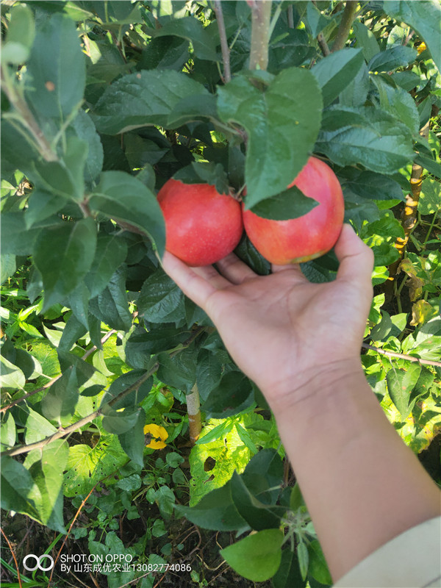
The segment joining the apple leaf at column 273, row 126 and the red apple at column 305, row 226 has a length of 10.2 centimetres.
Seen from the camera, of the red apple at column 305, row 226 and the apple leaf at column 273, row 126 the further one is the red apple.
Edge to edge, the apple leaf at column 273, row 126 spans 5.8 centimetres.
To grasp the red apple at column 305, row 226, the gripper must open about 7.8 centimetres.
